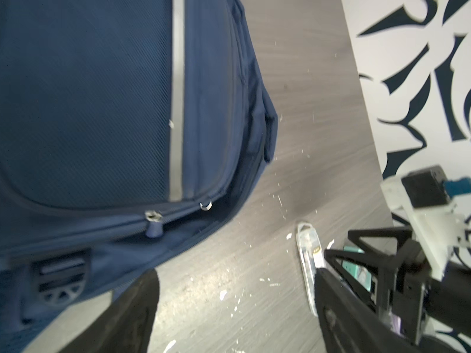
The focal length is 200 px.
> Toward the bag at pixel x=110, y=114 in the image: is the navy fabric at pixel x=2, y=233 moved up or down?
Up.
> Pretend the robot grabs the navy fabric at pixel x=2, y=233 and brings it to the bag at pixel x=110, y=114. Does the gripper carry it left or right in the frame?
Right.
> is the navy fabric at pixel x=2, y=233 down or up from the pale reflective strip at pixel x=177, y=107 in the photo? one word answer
Down.
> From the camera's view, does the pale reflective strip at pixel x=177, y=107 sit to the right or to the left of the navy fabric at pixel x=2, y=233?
Right.
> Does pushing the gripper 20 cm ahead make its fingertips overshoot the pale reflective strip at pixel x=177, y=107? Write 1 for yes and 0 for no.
1
